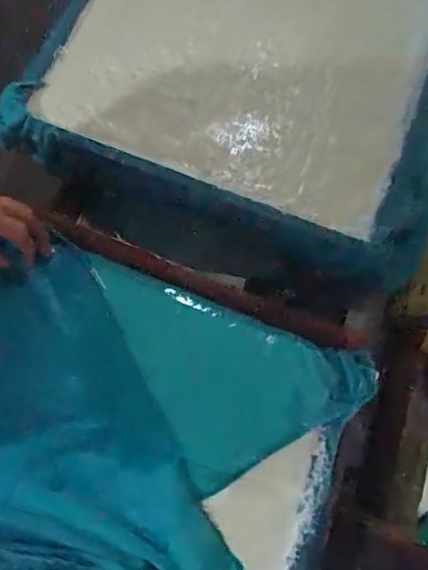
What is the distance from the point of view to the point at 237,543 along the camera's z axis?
50.0cm

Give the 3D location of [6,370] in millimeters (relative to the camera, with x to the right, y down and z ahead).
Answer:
(-231, 94, 486)

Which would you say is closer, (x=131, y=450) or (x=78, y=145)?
(x=131, y=450)

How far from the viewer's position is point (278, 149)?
0.600 m

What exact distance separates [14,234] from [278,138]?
0.355 meters

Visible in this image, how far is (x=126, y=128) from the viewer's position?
1.849 feet

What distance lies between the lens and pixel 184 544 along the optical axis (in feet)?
1.599

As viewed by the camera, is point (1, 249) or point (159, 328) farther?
point (159, 328)

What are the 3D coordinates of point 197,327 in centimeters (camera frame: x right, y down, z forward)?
(-2.3, 4.5, 53.7)

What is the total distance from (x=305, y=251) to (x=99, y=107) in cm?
32.1

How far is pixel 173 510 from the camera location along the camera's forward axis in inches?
19.41

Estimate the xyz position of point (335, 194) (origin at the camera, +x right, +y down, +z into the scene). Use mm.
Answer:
(144, -117, 595)

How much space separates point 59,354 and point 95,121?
29.9cm

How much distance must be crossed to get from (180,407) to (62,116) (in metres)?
0.387

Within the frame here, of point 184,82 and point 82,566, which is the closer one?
point 82,566

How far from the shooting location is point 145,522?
48.3 centimetres

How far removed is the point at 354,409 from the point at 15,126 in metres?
0.521

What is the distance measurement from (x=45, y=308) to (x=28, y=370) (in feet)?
0.228

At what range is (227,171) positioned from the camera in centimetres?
58.8

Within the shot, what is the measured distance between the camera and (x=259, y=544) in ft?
1.656

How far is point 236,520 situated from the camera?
0.505 m
